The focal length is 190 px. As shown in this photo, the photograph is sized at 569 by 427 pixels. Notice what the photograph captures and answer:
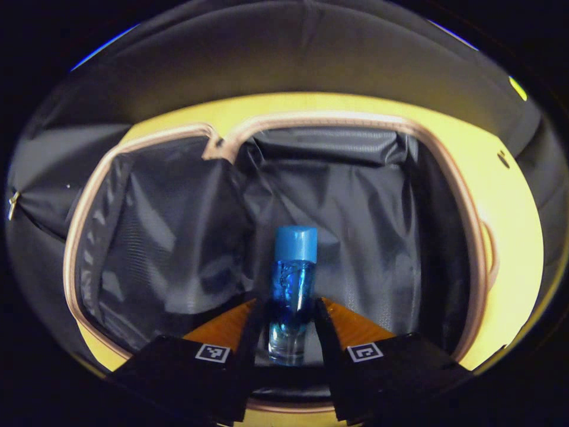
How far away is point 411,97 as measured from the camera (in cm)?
23.6

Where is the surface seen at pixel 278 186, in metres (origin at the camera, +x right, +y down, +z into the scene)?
(-0.006, -0.033, 0.200)

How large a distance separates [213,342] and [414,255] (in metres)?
0.190

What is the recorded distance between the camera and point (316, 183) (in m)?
0.196

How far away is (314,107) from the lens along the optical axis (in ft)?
0.829

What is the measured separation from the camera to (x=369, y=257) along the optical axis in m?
0.162

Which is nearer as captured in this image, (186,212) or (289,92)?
(186,212)

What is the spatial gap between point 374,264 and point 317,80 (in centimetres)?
32.4

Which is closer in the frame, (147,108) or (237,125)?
(237,125)

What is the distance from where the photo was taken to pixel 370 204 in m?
0.182

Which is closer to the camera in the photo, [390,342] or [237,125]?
[390,342]

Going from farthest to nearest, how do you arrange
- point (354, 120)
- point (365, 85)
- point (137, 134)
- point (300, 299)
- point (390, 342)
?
point (137, 134) > point (365, 85) > point (354, 120) > point (300, 299) > point (390, 342)

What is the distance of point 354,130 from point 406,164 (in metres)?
0.078

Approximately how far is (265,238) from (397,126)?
19.8 cm

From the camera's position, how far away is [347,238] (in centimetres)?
17.2

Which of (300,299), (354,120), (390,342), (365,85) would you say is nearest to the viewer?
(390,342)

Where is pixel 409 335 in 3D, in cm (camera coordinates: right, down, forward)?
(6.3, 7.0, 6.0)

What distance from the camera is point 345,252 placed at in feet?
0.549

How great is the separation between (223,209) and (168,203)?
5.5 cm

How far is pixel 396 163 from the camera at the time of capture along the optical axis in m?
0.189

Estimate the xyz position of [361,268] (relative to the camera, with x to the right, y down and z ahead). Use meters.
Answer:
(0.072, 0.058, 0.159)

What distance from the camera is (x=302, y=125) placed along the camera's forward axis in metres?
0.183

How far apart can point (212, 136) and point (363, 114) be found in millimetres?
163
